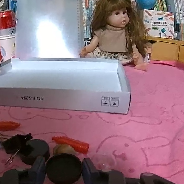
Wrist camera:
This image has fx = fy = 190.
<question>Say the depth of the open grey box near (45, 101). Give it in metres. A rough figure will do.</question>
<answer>Approximately 0.29 metres.</answer>
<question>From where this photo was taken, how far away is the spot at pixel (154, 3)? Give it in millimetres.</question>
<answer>Looks like 608 millimetres.</answer>
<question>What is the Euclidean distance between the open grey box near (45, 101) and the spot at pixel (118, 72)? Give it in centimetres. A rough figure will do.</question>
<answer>Approximately 22 centimetres.</answer>
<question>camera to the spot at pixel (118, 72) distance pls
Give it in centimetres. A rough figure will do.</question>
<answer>Estimated at 45 centimetres.</answer>
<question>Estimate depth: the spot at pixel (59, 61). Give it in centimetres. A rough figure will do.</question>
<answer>Roughly 50 centimetres from the viewpoint.</answer>
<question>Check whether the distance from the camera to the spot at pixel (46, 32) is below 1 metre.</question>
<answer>Yes.</answer>
